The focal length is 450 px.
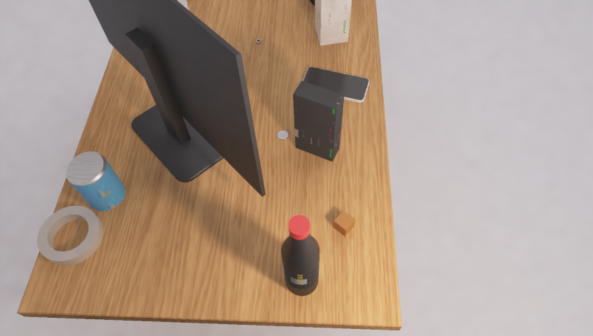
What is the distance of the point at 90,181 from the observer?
0.813 meters

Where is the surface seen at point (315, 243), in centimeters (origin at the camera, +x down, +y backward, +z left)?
(11.4, -68.5, -2.8)

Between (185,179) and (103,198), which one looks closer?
(103,198)

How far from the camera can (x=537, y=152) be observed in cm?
172.9

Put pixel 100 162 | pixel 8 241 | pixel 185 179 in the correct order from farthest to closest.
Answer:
1. pixel 8 241
2. pixel 185 179
3. pixel 100 162

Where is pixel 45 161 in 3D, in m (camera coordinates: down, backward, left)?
(-0.026, -1.769, 0.979)

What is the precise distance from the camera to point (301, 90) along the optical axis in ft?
2.725

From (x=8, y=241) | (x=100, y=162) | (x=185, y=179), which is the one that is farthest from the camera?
(x=8, y=241)

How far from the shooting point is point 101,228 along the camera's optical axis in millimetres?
869

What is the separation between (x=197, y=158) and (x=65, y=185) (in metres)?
0.276

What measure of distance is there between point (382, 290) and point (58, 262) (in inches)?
23.28

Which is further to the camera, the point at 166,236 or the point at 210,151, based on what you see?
the point at 210,151

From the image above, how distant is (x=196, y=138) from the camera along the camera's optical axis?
98.0cm

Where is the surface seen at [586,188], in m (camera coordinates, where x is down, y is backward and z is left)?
(0.075, -1.641, -1.050)

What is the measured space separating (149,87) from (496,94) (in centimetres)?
152.0

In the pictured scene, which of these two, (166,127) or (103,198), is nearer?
(103,198)

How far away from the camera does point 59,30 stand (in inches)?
85.56

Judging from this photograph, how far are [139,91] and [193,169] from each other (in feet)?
0.909

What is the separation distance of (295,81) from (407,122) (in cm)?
87.4

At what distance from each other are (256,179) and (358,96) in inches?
14.96

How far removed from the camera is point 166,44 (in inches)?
28.05

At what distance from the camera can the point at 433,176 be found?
66.41 inches

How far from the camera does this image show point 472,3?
2.197 m
